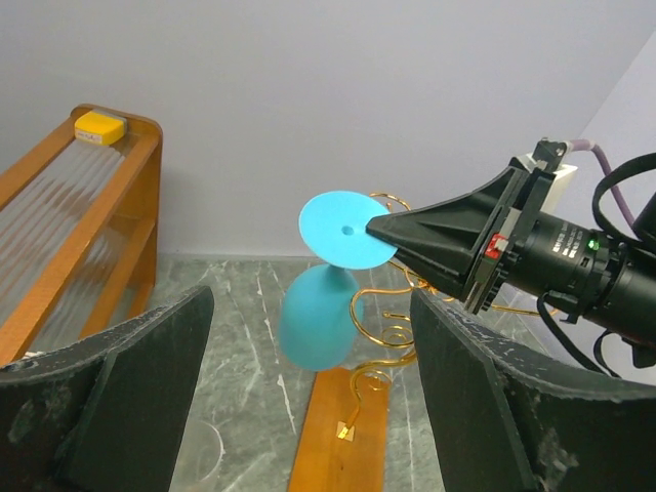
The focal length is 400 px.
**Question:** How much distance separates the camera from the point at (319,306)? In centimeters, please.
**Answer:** 34.3 cm.

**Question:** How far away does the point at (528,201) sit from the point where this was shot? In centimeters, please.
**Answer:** 26.4 cm.

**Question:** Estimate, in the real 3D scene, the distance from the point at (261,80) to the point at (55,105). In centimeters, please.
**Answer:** 29.8 cm.

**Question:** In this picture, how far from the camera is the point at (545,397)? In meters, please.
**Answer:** 0.063 m.

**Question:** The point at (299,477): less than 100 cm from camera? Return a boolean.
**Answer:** True

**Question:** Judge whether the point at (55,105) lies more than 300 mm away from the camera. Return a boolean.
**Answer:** True

